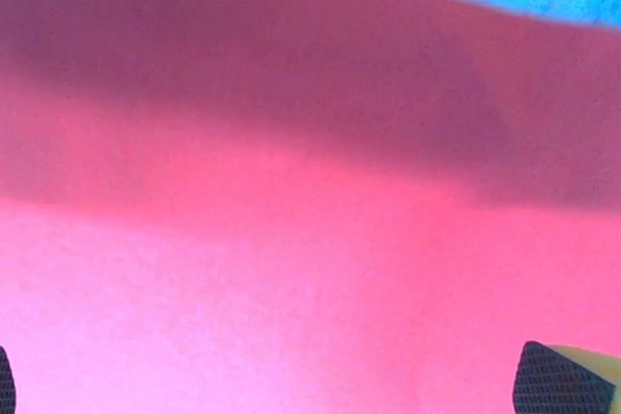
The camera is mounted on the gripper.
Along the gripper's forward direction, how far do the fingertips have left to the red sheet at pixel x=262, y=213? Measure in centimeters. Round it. approximately 4 centimeters
